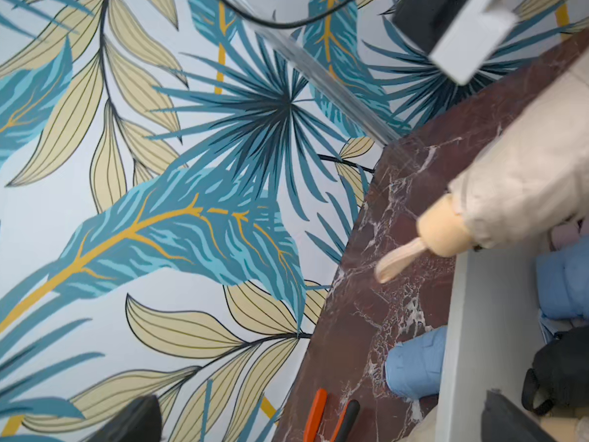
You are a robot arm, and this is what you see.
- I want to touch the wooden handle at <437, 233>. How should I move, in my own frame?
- 6.6 centimetres right, 0.1 centimetres up, 9.5 centimetres forward.
